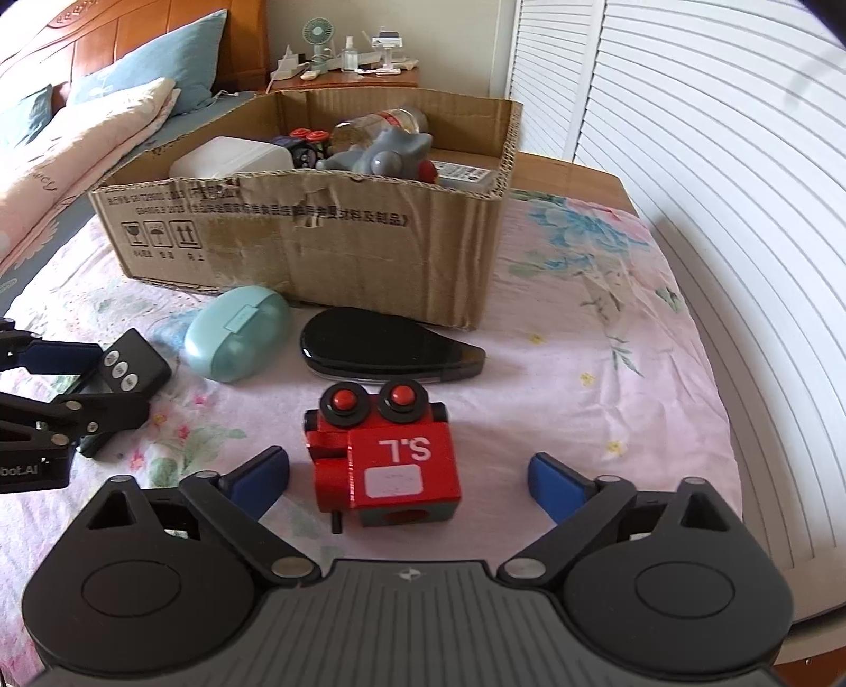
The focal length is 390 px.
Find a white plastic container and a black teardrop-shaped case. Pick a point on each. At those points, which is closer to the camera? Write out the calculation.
White plastic container: at (224, 156), depth ≈ 22.3 cm
Black teardrop-shaped case: at (357, 344), depth ≈ 18.0 cm
Comparison: 18.0 < 22.3
Closer to the camera: black teardrop-shaped case
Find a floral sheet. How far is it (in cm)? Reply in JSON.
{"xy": [597, 375], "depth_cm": 18.0}
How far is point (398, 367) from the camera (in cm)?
17.3
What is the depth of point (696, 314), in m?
0.35
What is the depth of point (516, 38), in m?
0.96
